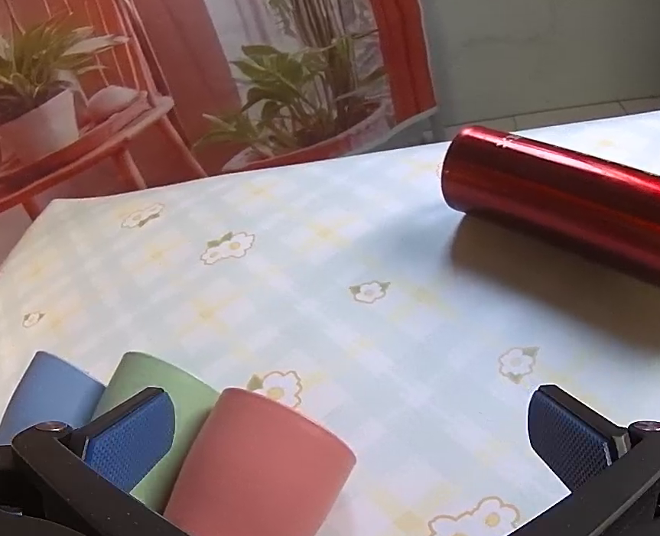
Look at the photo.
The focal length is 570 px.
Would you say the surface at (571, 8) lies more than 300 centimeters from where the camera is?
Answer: No
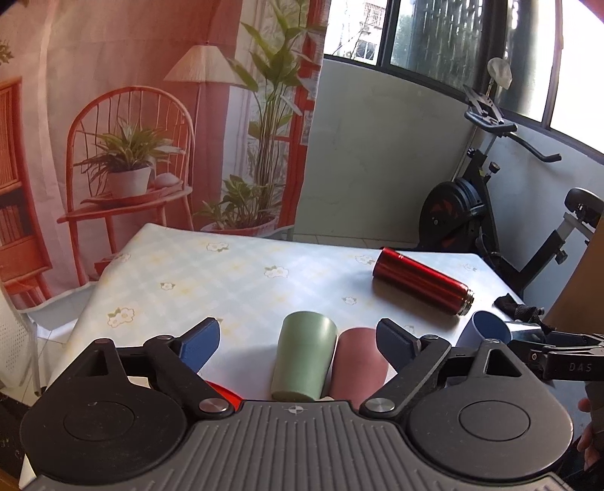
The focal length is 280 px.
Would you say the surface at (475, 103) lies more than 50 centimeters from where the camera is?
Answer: Yes
